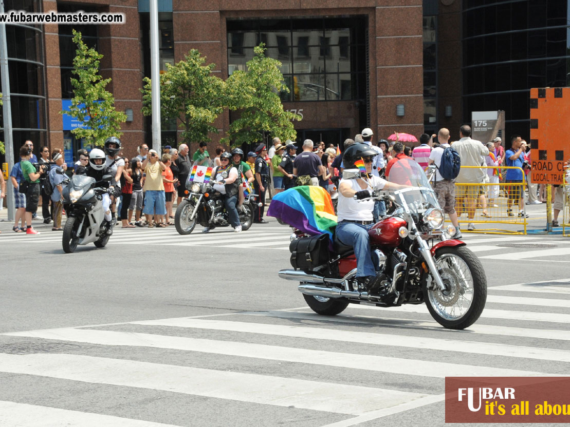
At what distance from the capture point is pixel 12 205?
82.8 feet

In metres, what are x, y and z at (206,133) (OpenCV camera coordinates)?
(-3.30, -3.40, 35.67)

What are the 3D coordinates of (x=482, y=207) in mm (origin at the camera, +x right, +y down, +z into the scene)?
(4373, -131, 18678)

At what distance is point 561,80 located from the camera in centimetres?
4147

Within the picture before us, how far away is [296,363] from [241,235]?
11.9 m

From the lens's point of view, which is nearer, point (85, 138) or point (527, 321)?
point (527, 321)

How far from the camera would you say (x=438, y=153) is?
16265 mm

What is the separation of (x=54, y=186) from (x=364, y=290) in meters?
14.6

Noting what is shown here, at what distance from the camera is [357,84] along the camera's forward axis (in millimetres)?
45926

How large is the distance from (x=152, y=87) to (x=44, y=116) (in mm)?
10661

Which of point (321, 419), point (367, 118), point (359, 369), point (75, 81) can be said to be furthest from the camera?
point (367, 118)

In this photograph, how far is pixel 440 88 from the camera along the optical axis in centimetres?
4782

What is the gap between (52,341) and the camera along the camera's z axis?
24.3 ft

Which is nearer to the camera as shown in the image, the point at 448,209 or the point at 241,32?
the point at 448,209

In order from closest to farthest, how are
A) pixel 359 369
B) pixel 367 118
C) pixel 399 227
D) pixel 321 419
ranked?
pixel 321 419, pixel 359 369, pixel 399 227, pixel 367 118

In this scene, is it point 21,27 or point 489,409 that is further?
point 21,27

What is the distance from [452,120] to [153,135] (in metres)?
24.9

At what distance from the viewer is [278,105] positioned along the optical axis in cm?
3697

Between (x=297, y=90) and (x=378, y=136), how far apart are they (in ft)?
20.2

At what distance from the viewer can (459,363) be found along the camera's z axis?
6.15 meters

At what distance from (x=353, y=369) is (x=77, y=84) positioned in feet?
94.3

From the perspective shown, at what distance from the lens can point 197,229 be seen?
800 inches

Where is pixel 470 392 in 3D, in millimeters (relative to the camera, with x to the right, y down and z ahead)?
(1161, 1124, 5287)
